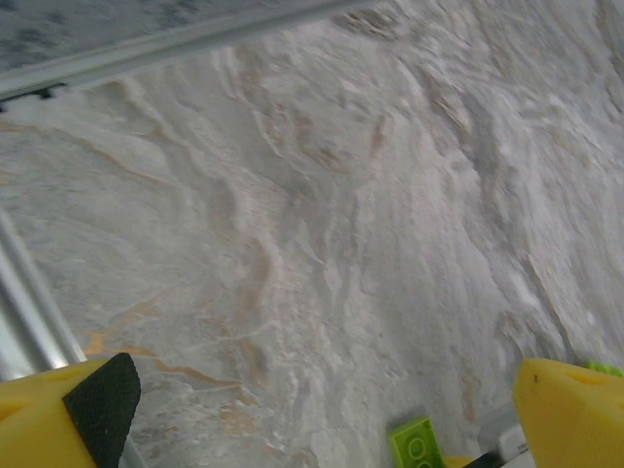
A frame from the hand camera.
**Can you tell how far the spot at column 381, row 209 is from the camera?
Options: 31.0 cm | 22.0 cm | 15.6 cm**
31.0 cm

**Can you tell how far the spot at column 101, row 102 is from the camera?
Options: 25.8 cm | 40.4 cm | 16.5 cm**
25.8 cm

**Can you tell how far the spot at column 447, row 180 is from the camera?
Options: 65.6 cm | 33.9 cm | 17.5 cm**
33.9 cm

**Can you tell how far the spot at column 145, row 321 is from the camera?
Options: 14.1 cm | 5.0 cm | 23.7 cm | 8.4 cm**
23.7 cm

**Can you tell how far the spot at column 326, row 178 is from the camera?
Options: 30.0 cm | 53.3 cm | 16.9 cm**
30.0 cm

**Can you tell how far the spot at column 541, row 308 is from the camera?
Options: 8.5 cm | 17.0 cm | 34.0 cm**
34.0 cm

